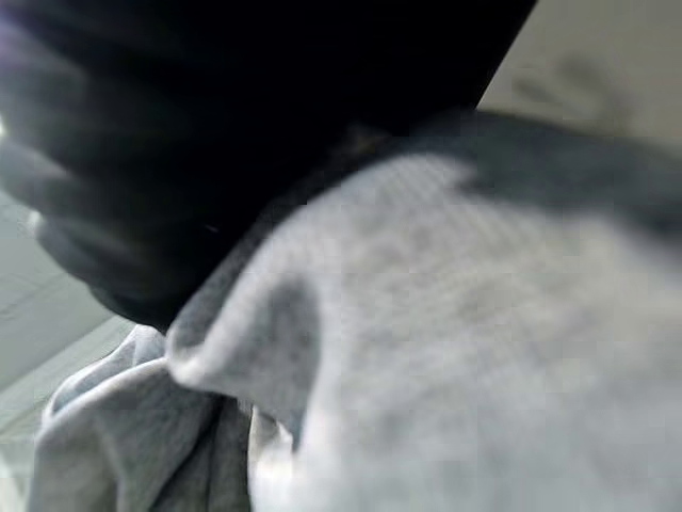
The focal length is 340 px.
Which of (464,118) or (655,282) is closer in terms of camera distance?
(655,282)

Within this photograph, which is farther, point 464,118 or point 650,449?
point 464,118

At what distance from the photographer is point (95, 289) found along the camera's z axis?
0.076 m

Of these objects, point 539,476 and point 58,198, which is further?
point 58,198

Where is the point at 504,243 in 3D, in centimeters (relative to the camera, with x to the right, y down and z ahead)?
(2.9, -0.5, 5.5)

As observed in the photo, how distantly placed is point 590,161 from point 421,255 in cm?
3.5

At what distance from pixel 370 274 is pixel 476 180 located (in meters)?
0.025

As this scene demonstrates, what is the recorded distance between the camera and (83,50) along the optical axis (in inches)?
1.80

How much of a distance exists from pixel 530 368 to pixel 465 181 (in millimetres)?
32

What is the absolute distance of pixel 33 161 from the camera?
6.1 centimetres

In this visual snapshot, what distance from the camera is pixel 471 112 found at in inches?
2.81

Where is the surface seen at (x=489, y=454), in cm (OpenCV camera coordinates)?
(2.1, 2.4, 4.4)

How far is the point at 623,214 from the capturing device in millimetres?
53

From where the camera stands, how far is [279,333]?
0.214 feet

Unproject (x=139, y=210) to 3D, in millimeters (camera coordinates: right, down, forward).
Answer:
(-34, -11, 62)

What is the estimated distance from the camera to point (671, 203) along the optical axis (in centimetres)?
5.3

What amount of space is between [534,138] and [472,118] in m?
0.013

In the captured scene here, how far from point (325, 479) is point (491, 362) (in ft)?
0.102

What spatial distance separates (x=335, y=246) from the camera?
0.063 metres

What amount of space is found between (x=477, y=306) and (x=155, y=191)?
0.059 metres

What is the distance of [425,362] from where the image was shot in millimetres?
53
